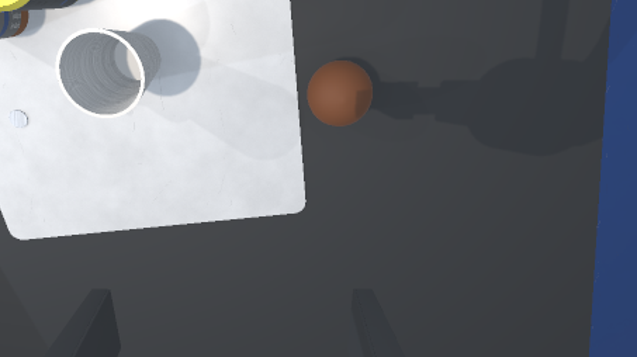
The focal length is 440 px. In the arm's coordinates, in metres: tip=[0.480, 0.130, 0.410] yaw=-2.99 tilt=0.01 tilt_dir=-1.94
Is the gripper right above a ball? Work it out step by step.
Ball: pixel (339, 93)
Spot straight below the gripper: (255, 80)
Offset right in the image: about 0.082 m
Offset up in the image: about -0.002 m
Image right, in the arm's axes = (cos(yaw), sin(yaw)) = (cos(-2.99), sin(-2.99)) = (-0.989, -0.151)
Image up, in the arm's axes = (-sin(yaw), cos(yaw)) = (0.151, -0.989)
Move = offset right * image right + offset up * image up = 0.082 * (-0.989, -0.151) + (-0.002) * (0.151, -0.989) = (-0.081, -0.010) m
Goal = tip + move = (0.480, 0.130) + (-0.081, -0.010) = (0.399, 0.120) m
Distance to move = sqrt((-0.081)^2 + (-0.010)^2) = 0.082 m
Lined up (within 0.02 m)? 0.082 >= 0.02, so no
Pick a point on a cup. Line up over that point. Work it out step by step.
Cup: pixel (106, 70)
Spot straight below the gripper: (255, 80)
Offset right in the image: about -0.150 m
Offset up in the image: about 0.016 m
Image right, in the arm's axes = (cos(yaw), sin(yaw)) = (cos(-2.99), sin(-2.99)) = (-0.989, -0.151)
Image up, in the arm's axes = (-sin(yaw), cos(yaw)) = (0.151, -0.989)
Move = offset right * image right + offset up * image up = -0.150 * (-0.989, -0.151) + 0.016 * (0.151, -0.989) = (0.151, 0.007) m
Goal = tip + move = (0.480, 0.130) + (0.151, 0.007) = (0.631, 0.137) m
Distance to move = sqrt(0.151^2 + 0.007^2) = 0.151 m
Lined up before the move (within 0.02 m)? 0.151 >= 0.02, so no
